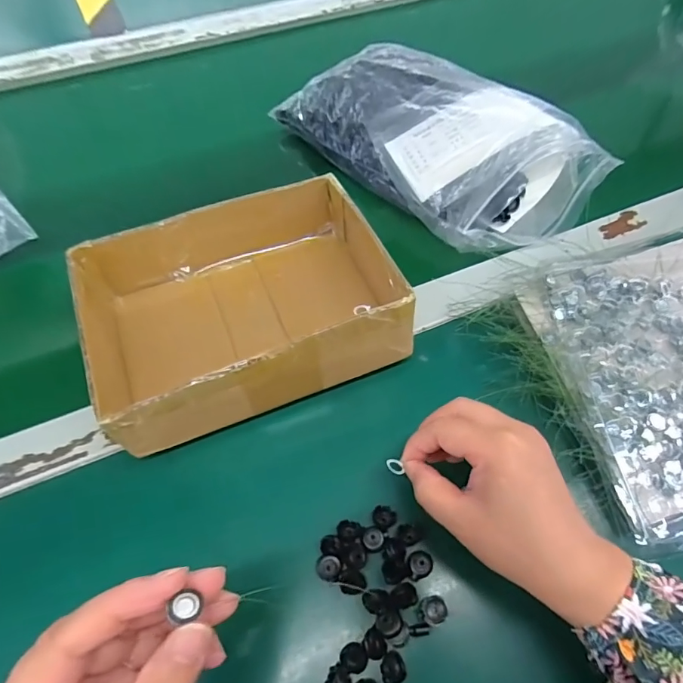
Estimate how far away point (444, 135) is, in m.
0.388
